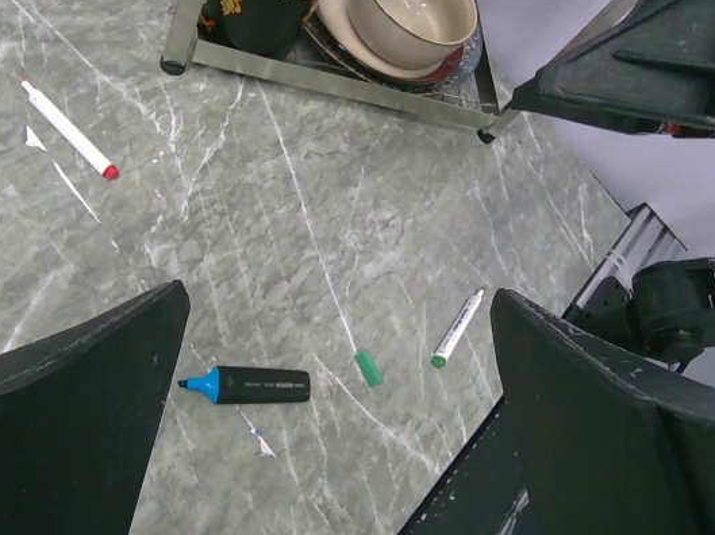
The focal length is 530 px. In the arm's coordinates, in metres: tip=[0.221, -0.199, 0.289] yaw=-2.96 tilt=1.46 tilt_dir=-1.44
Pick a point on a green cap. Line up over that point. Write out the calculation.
Green cap: pixel (365, 361)
Spot straight below the gripper: (172, 452)
Offset right in the image ≈ 0.143 m
Offset up in the image ≈ 0.087 m
Image right, in the arm's axes = (cos(yaw), sin(yaw)) = (cos(-2.96), sin(-2.96)) = (-0.984, -0.181)
Image up, in the arm's axes = (-sin(yaw), cos(yaw)) = (0.181, -0.984)
Move = offset right * image right + offset up * image up = 0.143 * (-0.984, -0.181) + 0.087 * (0.181, -0.984) = (-0.125, -0.111) m
New position = tip + move = (0.221, -0.199) + (-0.125, -0.111) = (0.096, -0.310) m
Distance to move = sqrt((-0.125)^2 + (-0.111)^2) = 0.167 m
Lined up before moving (within 0.02 m)? 0.167 >= 0.02, so no
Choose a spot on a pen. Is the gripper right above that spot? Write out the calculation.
Pen: pixel (53, 114)
Spot straight below the gripper: (172, 452)
Offset right in the image ≈ -0.144 m
Offset up in the image ≈ 0.240 m
Image right, in the arm's axes = (cos(yaw), sin(yaw)) = (cos(-2.96), sin(-2.96)) = (-0.984, -0.181)
Image up, in the arm's axes = (-sin(yaw), cos(yaw)) = (0.181, -0.984)
Move = offset right * image right + offset up * image up = -0.144 * (-0.984, -0.181) + 0.240 * (0.181, -0.984) = (0.185, -0.210) m
New position = tip + move = (0.221, -0.199) + (0.185, -0.210) = (0.406, -0.409) m
Distance to move = sqrt(0.185^2 + (-0.210)^2) = 0.280 m
Lined up (within 0.02 m)? 0.280 >= 0.02, so no
